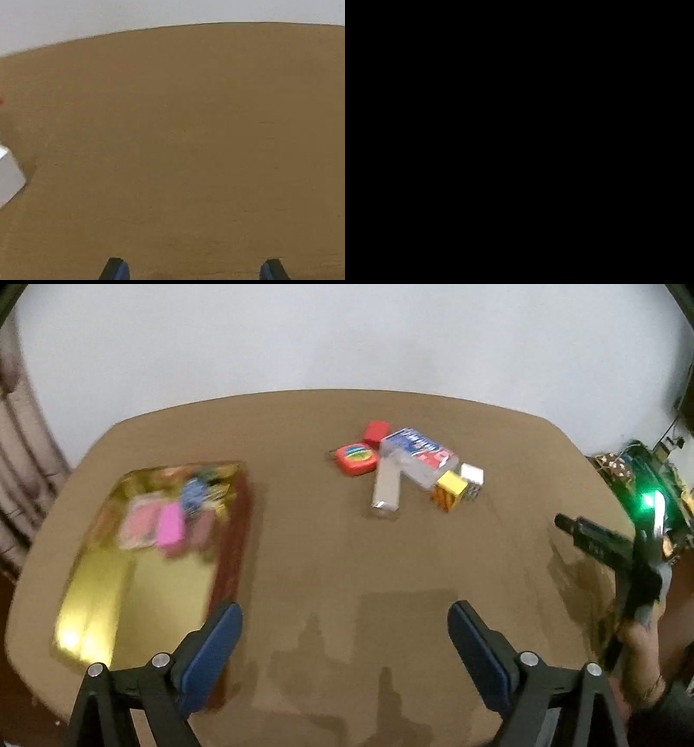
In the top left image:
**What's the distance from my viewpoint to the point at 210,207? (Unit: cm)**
22.2

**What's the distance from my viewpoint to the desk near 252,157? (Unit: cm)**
25.8

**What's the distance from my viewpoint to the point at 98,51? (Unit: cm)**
46.6

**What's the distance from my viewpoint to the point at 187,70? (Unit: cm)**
38.8

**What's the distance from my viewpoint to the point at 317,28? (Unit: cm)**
46.6

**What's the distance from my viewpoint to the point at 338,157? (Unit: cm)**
24.4

